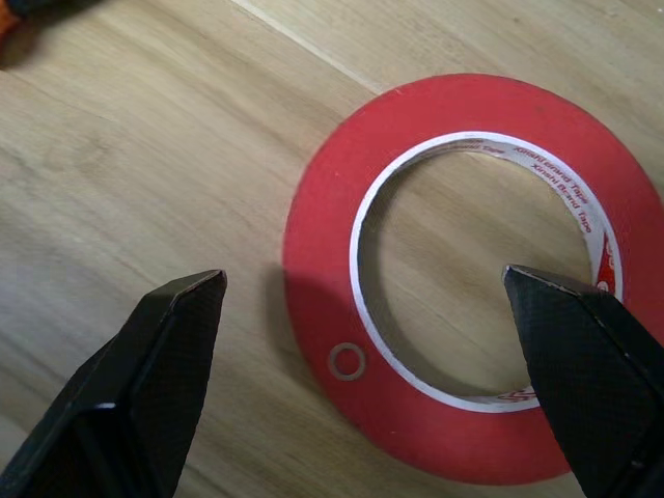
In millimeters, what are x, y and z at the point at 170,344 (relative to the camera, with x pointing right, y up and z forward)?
(-26, -16, 68)

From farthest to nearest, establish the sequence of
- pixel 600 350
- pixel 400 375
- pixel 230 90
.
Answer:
pixel 230 90
pixel 400 375
pixel 600 350

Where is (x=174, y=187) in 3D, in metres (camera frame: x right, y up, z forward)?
(-0.047, 0.019, 0.125)

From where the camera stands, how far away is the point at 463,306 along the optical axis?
0.127 m

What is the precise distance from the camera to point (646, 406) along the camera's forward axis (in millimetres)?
59

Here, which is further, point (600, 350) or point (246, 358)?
point (246, 358)

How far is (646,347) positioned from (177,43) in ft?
0.480

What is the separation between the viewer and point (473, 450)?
10.7 centimetres

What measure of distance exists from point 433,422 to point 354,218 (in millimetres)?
59

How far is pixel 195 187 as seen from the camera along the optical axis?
126 mm

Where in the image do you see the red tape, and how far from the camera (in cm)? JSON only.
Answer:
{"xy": [321, 270], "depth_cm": 11.4}

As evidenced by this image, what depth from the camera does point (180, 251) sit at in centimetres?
12.2

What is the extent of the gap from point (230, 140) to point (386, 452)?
0.336 feet

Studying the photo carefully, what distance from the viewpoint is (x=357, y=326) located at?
0.367 feet

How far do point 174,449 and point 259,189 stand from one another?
0.079 metres

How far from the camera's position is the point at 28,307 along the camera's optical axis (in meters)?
0.117

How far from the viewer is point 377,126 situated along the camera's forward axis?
12.3 cm

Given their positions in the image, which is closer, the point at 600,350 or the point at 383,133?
the point at 600,350
